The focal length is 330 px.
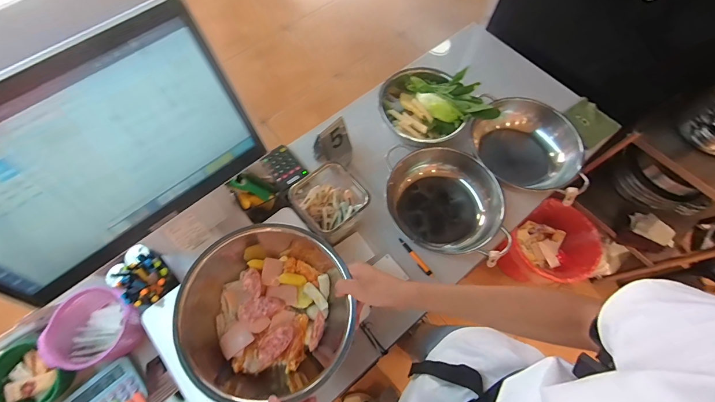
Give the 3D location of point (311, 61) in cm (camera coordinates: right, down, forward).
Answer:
(-34.2, -102.3, 236.5)

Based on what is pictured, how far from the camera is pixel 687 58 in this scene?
886 mm

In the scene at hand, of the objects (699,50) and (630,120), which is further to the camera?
(630,120)

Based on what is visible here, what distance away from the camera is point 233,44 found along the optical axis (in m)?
2.35

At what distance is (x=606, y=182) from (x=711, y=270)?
0.44 metres

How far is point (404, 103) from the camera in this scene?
1.00 meters

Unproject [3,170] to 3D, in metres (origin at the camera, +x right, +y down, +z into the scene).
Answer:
(-0.365, -0.032, 0.322)

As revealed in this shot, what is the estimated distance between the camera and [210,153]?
1.522ft

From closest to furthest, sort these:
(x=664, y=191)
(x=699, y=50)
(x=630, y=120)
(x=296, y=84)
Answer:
(x=699, y=50), (x=630, y=120), (x=664, y=191), (x=296, y=84)

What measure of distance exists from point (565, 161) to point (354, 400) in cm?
119.4

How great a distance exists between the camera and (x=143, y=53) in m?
0.35

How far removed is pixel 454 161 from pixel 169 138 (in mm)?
691

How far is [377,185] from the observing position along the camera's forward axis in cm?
95.9

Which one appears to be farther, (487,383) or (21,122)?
(487,383)

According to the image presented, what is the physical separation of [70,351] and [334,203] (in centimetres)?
66.9

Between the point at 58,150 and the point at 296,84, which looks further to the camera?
the point at 296,84

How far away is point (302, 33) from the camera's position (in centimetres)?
244.4

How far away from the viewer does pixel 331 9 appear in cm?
245.3

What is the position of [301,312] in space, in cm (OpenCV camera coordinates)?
(-10.0, 19.7, 57.9)

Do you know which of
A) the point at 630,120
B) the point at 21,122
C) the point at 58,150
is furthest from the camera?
the point at 630,120

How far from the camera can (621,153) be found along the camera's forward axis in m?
1.28

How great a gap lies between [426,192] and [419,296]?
1.538 feet

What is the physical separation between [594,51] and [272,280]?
1.16 m
